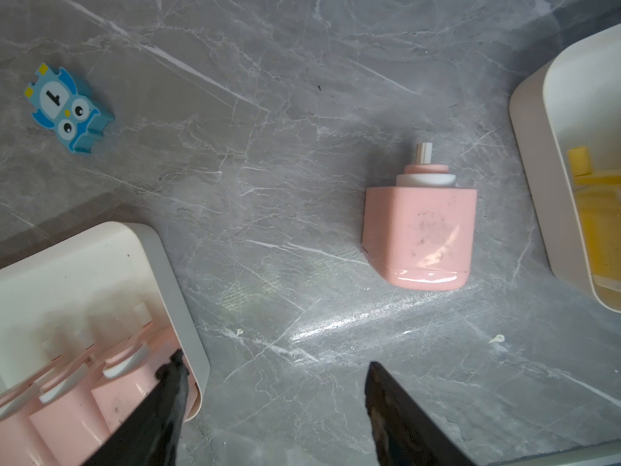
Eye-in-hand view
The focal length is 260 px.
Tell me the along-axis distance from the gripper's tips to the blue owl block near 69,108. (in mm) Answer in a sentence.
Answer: In the pointing direction, the distance still to close between the jaws and the blue owl block near 69,108 is 197mm.
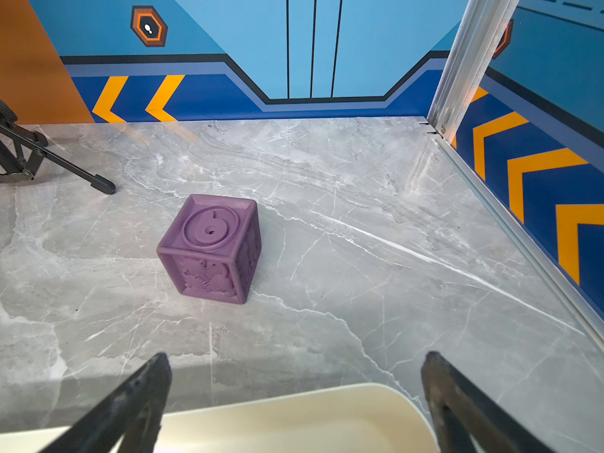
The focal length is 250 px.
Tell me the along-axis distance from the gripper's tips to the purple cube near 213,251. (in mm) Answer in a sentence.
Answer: In the pointing direction, the distance still to close between the jaws and the purple cube near 213,251 is 81mm.
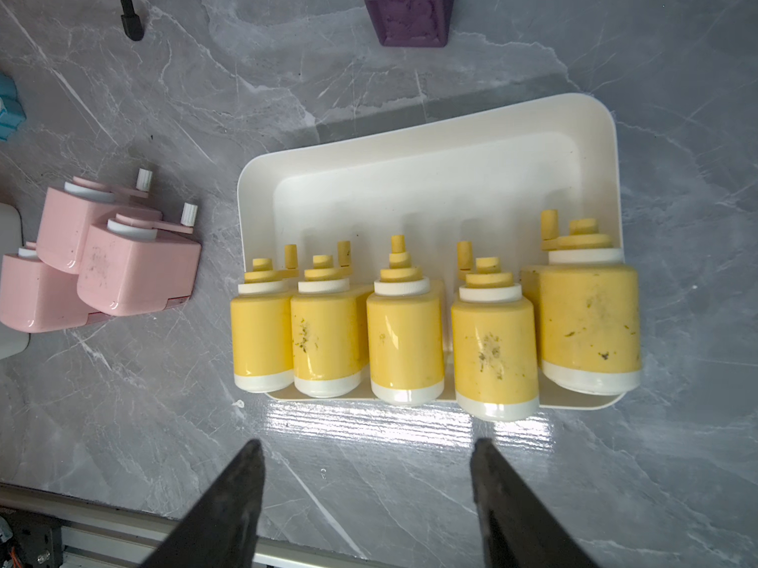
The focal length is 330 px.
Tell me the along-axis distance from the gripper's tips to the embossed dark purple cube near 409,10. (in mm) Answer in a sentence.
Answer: In the pointing direction, the distance still to close between the jaws and the embossed dark purple cube near 409,10 is 224mm.
